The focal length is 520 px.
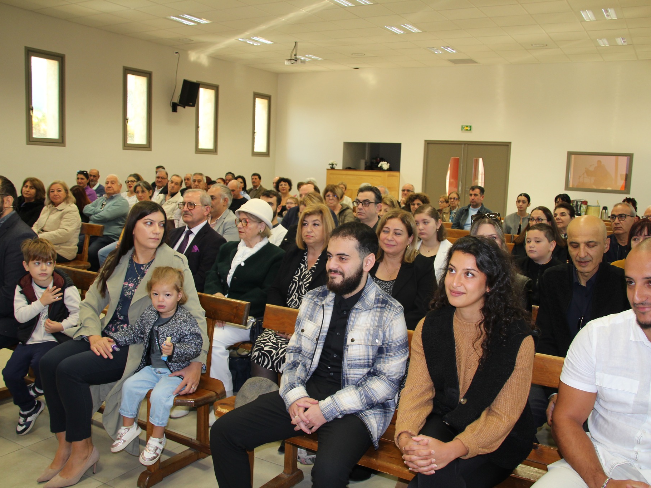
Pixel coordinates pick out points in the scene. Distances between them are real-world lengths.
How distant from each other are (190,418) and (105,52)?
990 cm

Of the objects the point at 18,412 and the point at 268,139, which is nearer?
the point at 18,412

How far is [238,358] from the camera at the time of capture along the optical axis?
357 cm

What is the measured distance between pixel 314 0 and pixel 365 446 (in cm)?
770

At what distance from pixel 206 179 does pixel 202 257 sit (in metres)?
7.46

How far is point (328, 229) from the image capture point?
11.4 feet

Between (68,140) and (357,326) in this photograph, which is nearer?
(357,326)

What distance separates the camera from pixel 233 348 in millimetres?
3457

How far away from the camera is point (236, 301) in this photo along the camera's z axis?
284 cm

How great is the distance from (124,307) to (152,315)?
30cm

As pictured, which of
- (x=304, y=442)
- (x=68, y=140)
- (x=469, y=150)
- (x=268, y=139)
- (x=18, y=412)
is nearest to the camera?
(x=304, y=442)

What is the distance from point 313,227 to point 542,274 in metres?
1.45

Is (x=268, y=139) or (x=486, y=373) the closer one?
(x=486, y=373)

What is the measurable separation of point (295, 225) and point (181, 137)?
347 inches

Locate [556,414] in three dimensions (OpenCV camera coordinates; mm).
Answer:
(855, 631, 1890)

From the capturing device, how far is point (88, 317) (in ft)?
9.45

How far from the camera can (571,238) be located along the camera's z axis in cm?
286

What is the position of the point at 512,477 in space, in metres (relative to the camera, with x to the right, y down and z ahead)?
(0.74, 0.93, 2.02)

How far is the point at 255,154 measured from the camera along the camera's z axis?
1494 centimetres

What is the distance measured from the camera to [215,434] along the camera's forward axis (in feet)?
7.08

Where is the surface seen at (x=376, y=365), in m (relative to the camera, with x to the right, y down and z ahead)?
(0.22, 0.53, 2.24)

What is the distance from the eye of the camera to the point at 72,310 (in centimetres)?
320

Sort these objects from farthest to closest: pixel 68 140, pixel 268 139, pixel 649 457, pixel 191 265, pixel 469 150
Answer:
pixel 268 139
pixel 469 150
pixel 68 140
pixel 191 265
pixel 649 457
